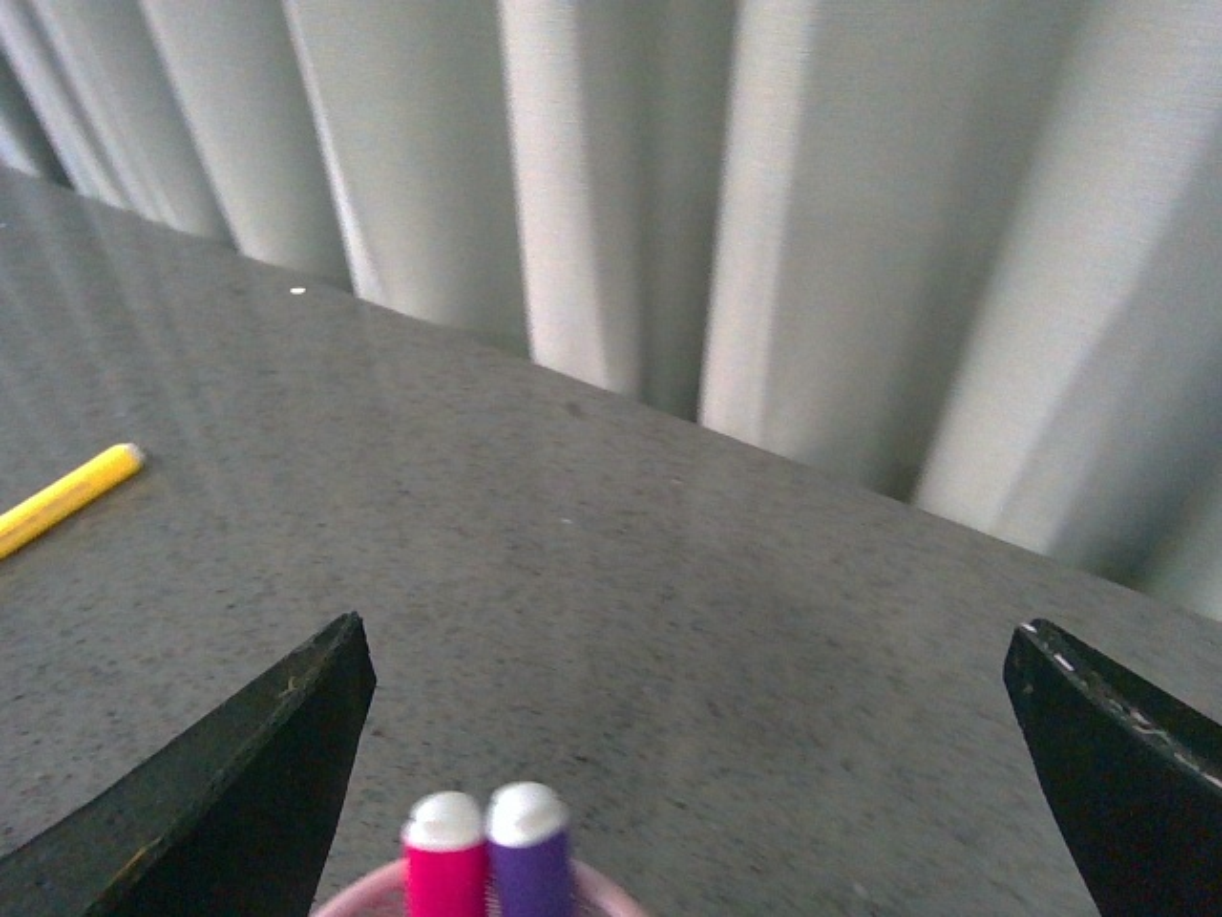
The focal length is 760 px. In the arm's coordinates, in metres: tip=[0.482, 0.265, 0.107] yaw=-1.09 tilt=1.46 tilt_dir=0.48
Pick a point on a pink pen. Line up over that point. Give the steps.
Pink pen: pixel (445, 870)
Spot straight below the gripper: below the picture
Error right in the picture: about -0.039 m
Error up in the picture: about 0.000 m
Picture right, in the arm's axes = (cos(yaw), sin(yaw)) = (cos(-1.09), sin(-1.09)) = (0.462, -0.887)
Picture up, in the arm's axes = (-sin(yaw), cos(yaw)) = (0.887, 0.462)
Move = error right * picture right + error up * picture up = -0.039 * (0.462, -0.887) + 0.000 * (0.887, 0.462) = (-0.018, 0.035) m
New position = tip + move = (0.482, 0.265) + (-0.018, 0.035) = (0.464, 0.300) m
Length of the move = sqrt((-0.018)^2 + 0.035^2) = 0.039 m
Lined up before the move (within 0.02 m)? 0.039 >= 0.02, so no
